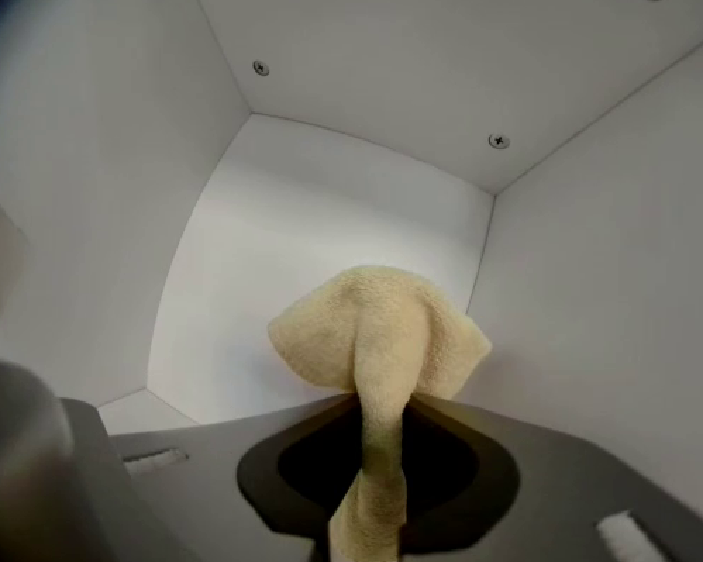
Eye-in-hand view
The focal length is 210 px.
| the yellow cloth located at 381,338 range from camera (millimeters) | 91 |
| the surface at 347,190 to the surface at 447,114 depth separation (millimeters) | 56 |
| more remote of the surface at 319,137 and the surface at 314,352 | surface at 319,137 |
| real distance the yellow cloth located at 381,338 to the surface at 347,190 (millimeters) | 126 |
| camera-to-surface at 482,206 distance (millimeters) | 159 |
